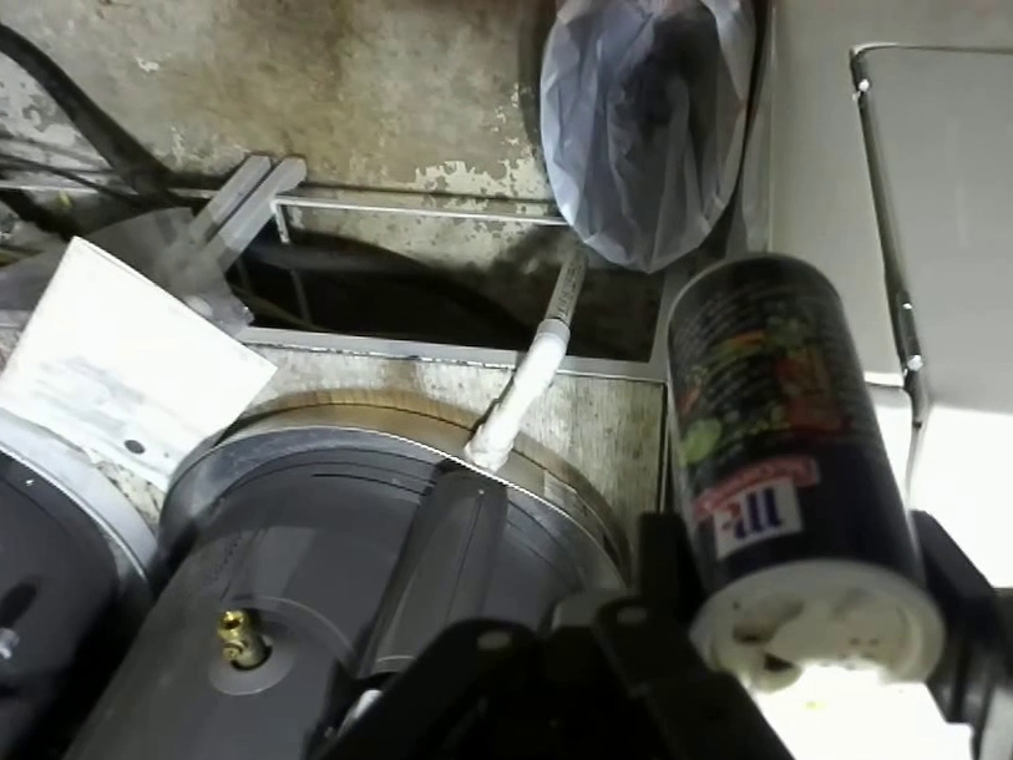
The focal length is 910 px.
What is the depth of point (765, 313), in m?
0.178
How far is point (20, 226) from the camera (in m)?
1.149
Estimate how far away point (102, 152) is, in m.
1.226
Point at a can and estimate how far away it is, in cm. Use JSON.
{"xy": [791, 506], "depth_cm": 14.2}
